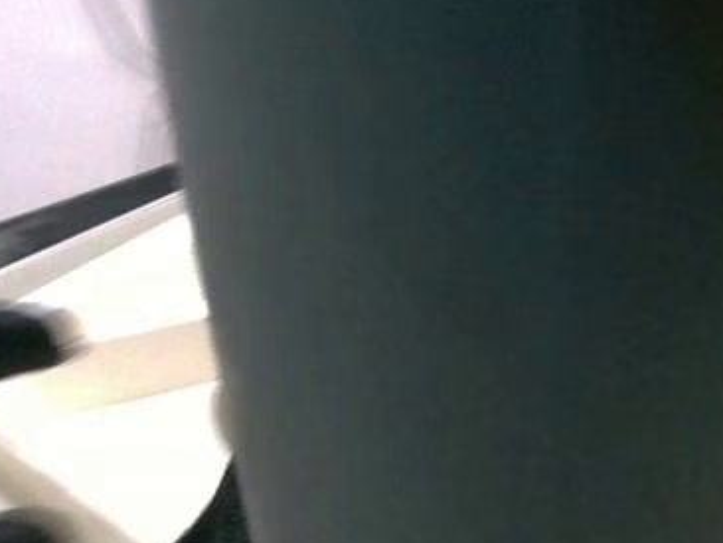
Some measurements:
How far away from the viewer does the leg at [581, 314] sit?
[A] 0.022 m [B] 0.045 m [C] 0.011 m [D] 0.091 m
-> [B] 0.045 m
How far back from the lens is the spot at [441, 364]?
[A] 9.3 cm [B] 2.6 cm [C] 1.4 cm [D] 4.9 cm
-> [D] 4.9 cm
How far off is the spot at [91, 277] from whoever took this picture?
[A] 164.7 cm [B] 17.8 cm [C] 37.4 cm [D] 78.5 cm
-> [C] 37.4 cm
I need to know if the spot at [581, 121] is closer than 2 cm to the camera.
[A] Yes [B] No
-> [B] No
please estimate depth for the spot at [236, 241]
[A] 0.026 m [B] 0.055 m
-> [B] 0.055 m
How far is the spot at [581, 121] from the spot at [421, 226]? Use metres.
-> 0.011 m
